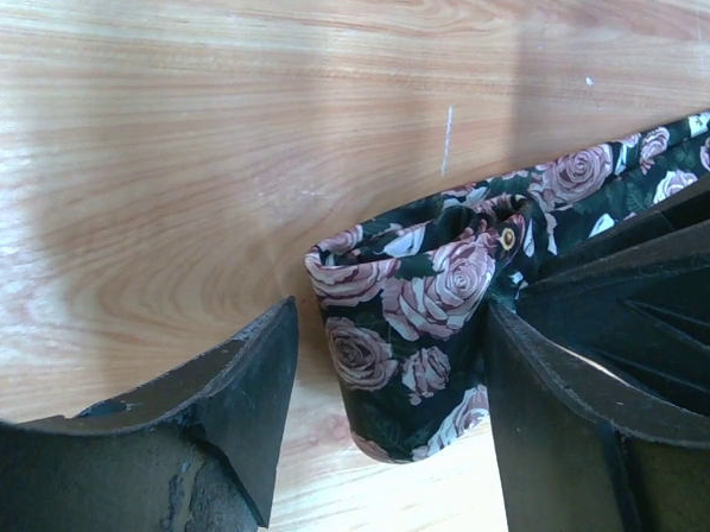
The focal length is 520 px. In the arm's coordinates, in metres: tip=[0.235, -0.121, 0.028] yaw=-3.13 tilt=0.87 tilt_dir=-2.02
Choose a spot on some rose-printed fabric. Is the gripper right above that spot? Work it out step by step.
Rose-printed fabric: at (443, 258)
Where the gripper would land: (390, 311)
Error right in the picture ≈ 0.004 m
Error up in the picture ≈ 0.018 m
Picture right, in the arm's axes = (cos(yaw), sin(yaw)) = (cos(-3.13), sin(-3.13)) = (-1.000, -0.012)
Picture up, in the arm's axes = (-sin(yaw), cos(yaw)) = (0.012, -1.000)
Move = error right × picture right + error up × picture up = 0.004 × (-1.000, -0.012) + 0.018 × (0.012, -1.000) = (-0.004, -0.018) m
Goal = tip + move = (0.235, -0.121) + (-0.004, -0.018) = (0.231, -0.139) m
Length of the move = √((-0.004)² + (-0.018)²) = 0.018 m
Lined up (within 0.02 m)? 0.018 < 0.02, so yes
